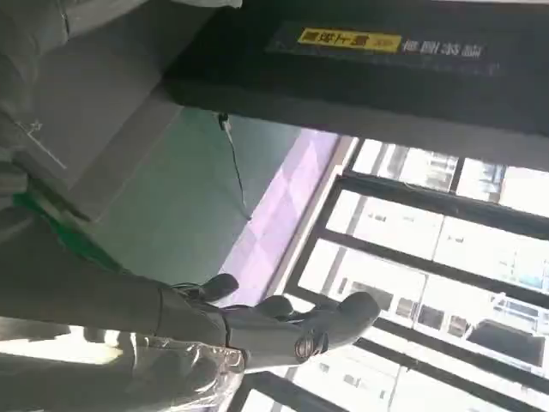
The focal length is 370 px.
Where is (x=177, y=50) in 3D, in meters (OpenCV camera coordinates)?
(-0.102, -0.164, 0.392)

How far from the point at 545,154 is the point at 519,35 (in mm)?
109

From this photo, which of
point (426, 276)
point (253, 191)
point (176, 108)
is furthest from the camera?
point (426, 276)

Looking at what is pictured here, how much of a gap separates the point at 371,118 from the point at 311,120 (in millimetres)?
55

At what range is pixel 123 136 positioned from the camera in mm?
362

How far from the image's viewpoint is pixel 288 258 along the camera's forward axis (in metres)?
2.987

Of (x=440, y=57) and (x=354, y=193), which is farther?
(x=354, y=193)

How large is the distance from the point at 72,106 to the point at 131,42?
0.083 meters

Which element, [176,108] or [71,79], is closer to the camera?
[71,79]

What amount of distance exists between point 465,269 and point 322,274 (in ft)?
3.762

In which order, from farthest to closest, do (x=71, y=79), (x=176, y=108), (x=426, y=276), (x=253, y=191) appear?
1. (x=426, y=276)
2. (x=253, y=191)
3. (x=176, y=108)
4. (x=71, y=79)

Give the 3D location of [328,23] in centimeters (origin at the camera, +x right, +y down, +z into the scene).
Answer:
(5.2, -17.8, 36.1)

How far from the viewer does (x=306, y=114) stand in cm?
33.3

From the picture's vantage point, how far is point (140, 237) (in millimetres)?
460

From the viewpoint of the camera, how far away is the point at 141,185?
434 millimetres

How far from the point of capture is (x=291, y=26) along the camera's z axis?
374mm

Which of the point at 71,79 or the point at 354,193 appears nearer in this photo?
the point at 71,79

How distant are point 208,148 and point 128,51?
20.4 cm

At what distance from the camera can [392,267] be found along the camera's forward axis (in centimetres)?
309.4

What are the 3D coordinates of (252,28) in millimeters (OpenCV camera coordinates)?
(-23, -185, 387)

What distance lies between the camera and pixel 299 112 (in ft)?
1.095

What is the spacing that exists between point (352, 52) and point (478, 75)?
10.7 cm

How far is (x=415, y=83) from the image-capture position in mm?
298
